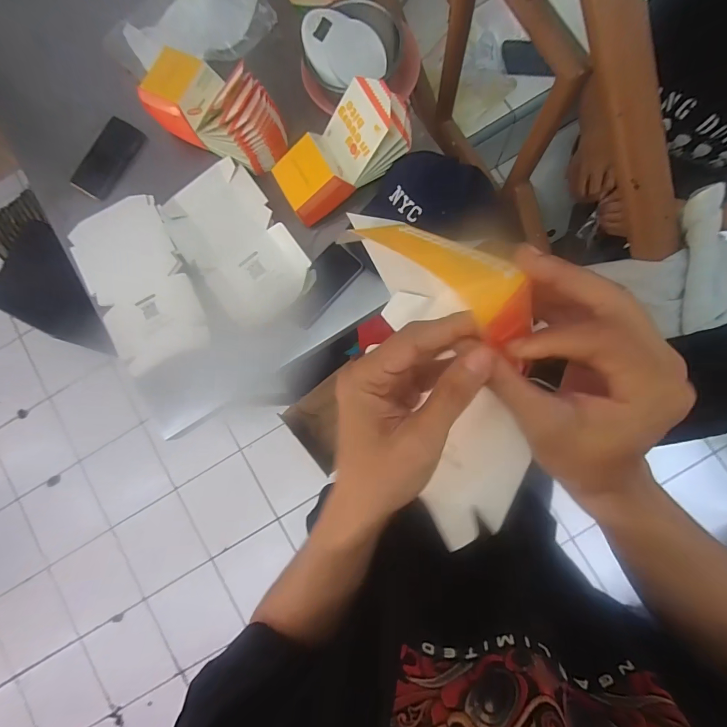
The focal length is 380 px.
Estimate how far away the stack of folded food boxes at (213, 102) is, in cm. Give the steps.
Edge pixels: (141, 81), (288, 148)
True span across the view ≈ 28.0 cm
Apparent span = √((288 − 141)² + (148 − 81)²) = 162 px
Depth = focal length × true span ÷ apparent span = 380 × 28.0 ÷ 162 = 65.7 cm
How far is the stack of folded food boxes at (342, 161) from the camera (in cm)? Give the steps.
Edge pixels: (288, 203), (399, 98)
True span across the view ≈ 24.8 cm
Apparent span = √((399 − 288)² + (203 − 98)²) = 153 px
Depth = focal length × true span ÷ apparent span = 380 × 24.8 ÷ 153 = 61.6 cm
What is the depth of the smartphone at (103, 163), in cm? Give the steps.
Edge pixels: (131, 125), (85, 194)
True span across the view ≈ 16.3 cm
Apparent span = √((131 − 85)² + (194 − 125)²) = 83 px
Depth = focal length × true span ÷ apparent span = 380 × 16.3 ÷ 83 = 74.6 cm
